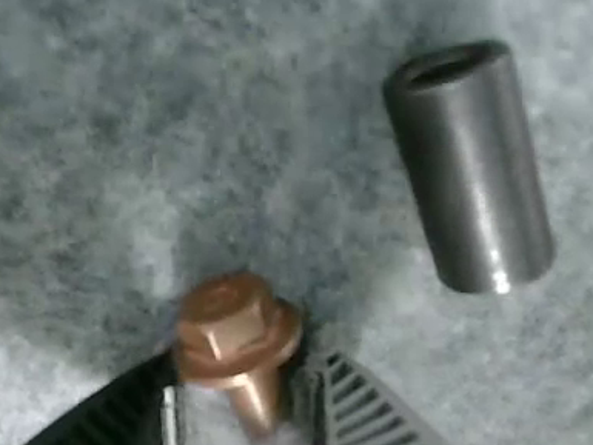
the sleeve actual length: 4 centimeters.
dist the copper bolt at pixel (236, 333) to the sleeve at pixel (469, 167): 4 centimeters.
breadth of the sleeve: 2 centimeters.
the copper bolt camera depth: 11 centimeters.
